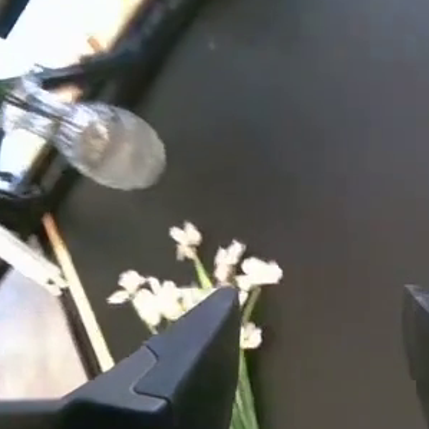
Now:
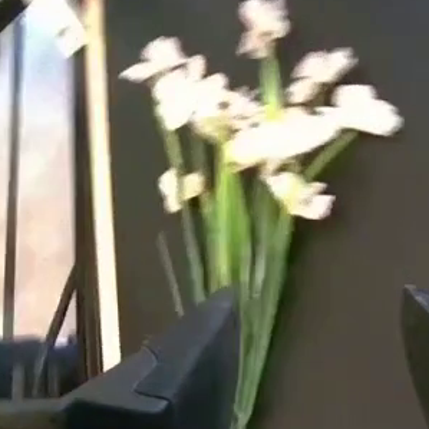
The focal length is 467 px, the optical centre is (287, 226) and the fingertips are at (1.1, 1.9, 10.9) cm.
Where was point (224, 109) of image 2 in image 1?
[181, 302]
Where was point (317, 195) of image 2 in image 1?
[252, 331]
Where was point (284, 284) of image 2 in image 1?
[256, 401]
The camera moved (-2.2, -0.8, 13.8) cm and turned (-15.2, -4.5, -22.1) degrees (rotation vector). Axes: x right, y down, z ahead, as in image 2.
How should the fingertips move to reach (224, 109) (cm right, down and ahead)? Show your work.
In image 1: (181, 302)
Lens distortion: small
Without the rotation = (181, 302) rotated by (15.2, 4.5, 22.1) degrees = (221, 142)
Disparity in y = 142 - 109 = 33 px
Pixels from centre = 142 - 226 = -84 px
Depth = (focal length * move down - pixels from centre * move ahead) / disparity = (467 * (-0.8) - (-84) * 13.8) / 33 = (-373.6 - (-1159.2)) / 33 = 785.6 / 33 = 23.8 cm
Right of the camera = (x - centre x) * depth / focal length = (224 - 287) * 23.8 / 467 = -3.2 cm
Down from the camera = (y - centre y) * depth / focal length = (109 - 226) * 23.8 / 467 = -6.0 cm
From the fingertips = (right, down, depth) - fingertips = (-3.2, -6.0, 23.8) - (1.1, 1.9, 10.9) = (-4.3, -7.9, 12.9) cm
If I closed now, would that point be between the fingertips? no
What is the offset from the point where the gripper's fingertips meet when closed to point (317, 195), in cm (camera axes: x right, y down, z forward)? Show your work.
In image 1: (252, 331)
Lens distortion: small
Without the rotation = (252, 331) rotated by (15.2, 4.5, 22.1) degrees = (276, 195)
Disparity in x = 276 - 317 = -41 px
Pixels from centre = 276 - 287 = -11 px
Depth = (focal length * move right - pixels from centre * move ahead) / disparity = (467 * (-2.2) - (-11) * 13.8) / (-41) = (-1027.4 - (-151.8)) / (-41) = -875.6 / (-41) = 21.4 cm
Right of the camera = (x - centre x) * depth / focal length = (317 - 287) * 21.4 / 467 = 1.4 cm
Down from the camera = (y - centre y) * depth / focal length = (195 - 226) * 21.4 / 467 = -1.4 cm
From the fingertips = (right, down, depth) - fingertips = (1.4, -1.4, 21.4) - (1.1, 1.9, 10.9) = (0.3, -3.3, 10.5) cm
If I closed now, would that point be between the fingertips? no
